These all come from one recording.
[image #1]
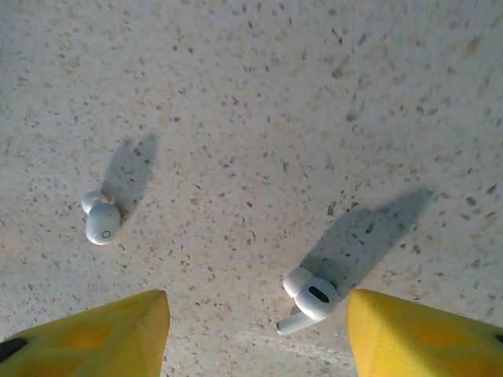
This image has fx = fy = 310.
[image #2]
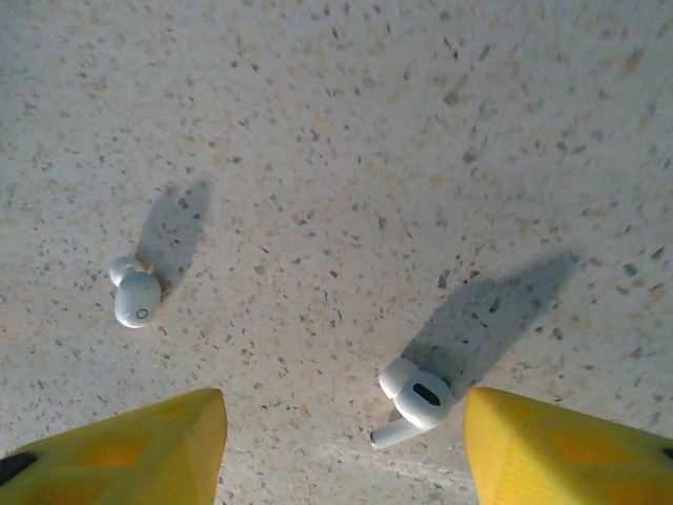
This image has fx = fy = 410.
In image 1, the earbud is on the left.
